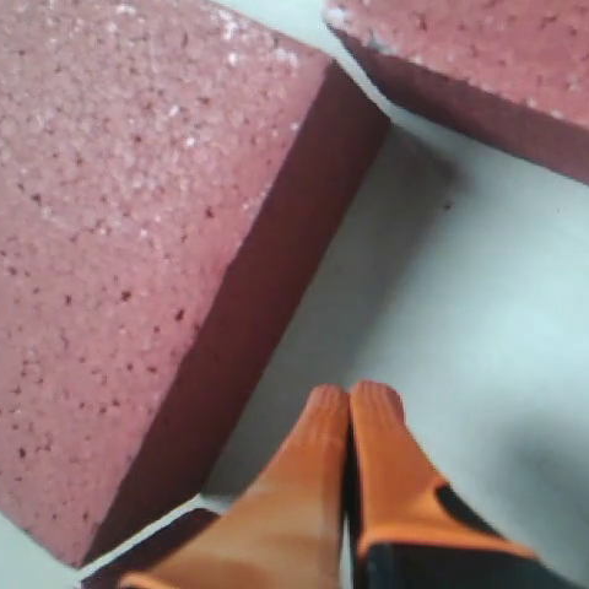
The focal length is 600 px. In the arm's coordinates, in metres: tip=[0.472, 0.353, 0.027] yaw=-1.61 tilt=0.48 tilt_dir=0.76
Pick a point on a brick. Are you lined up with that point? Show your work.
Brick: at (167, 165)
Spot straight below the gripper: (401, 390)
Error right in the picture ~ -0.038 m
Error up in the picture ~ 0.052 m
Picture right, in the arm's axes = (cos(yaw), sin(yaw)) = (cos(-1.61), sin(-1.61)) = (-0.039, -0.999)
Picture up, in the arm's axes = (-sin(yaw), cos(yaw)) = (0.999, -0.039)
Move = error right * picture right + error up * picture up = -0.038 * (-0.039, -0.999) + 0.052 * (0.999, -0.039) = (0.053, 0.036) m
New position = tip + move = (0.472, 0.353) + (0.053, 0.036) = (0.525, 0.389) m
Distance to move = sqrt(0.053**2 + 0.036**2) = 0.064 m
Lined up (within 0.02 m)? 0.064 >= 0.02, so no
